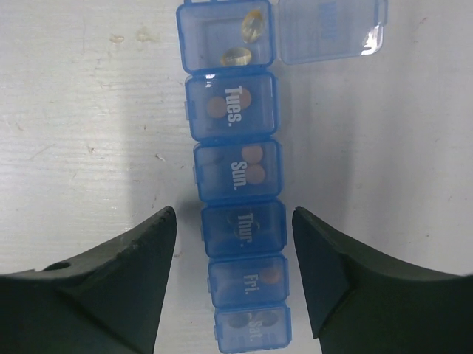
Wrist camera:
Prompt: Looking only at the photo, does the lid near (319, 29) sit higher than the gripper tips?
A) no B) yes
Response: B) yes

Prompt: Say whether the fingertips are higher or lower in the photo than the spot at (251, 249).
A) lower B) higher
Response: B) higher

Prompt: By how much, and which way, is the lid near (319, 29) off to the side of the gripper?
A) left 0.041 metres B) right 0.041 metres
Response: B) right 0.041 metres

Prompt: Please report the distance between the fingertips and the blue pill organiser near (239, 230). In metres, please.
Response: 0.016 metres

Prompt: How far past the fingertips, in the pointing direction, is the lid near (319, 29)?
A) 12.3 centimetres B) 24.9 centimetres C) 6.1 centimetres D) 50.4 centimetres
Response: C) 6.1 centimetres

